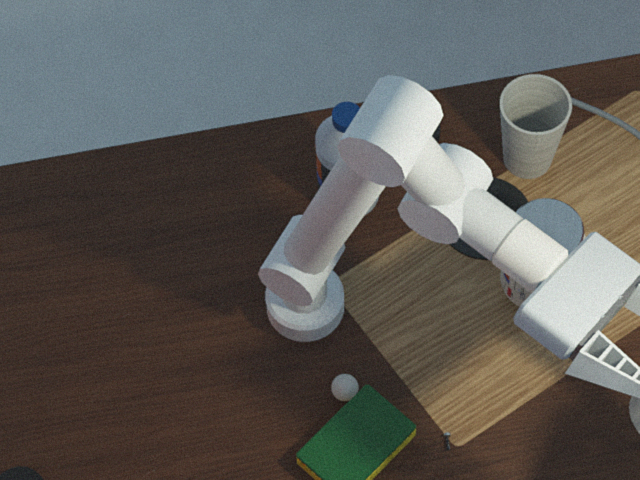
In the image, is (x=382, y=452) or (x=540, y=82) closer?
(x=382, y=452)

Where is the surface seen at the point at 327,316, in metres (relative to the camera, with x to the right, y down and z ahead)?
(0.008, 0.079, 1.740)

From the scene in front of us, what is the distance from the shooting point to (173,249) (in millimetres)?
1823

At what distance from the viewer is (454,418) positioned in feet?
5.644

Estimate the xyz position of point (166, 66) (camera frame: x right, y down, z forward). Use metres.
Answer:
(-0.265, -0.300, 2.920)

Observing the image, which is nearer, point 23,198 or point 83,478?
point 83,478

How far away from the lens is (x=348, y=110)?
1712 mm

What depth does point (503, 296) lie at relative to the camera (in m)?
1.785

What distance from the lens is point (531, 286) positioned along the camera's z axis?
1496 millimetres

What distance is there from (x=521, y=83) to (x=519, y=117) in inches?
2.28

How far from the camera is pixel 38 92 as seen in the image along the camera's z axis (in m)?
2.901

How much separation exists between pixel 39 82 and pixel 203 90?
285 millimetres

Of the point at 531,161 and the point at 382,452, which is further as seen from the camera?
the point at 531,161

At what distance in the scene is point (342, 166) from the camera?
4.745 ft

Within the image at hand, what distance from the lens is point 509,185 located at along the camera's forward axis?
1844 mm

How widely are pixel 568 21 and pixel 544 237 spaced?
1.509 meters

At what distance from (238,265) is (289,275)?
174 mm

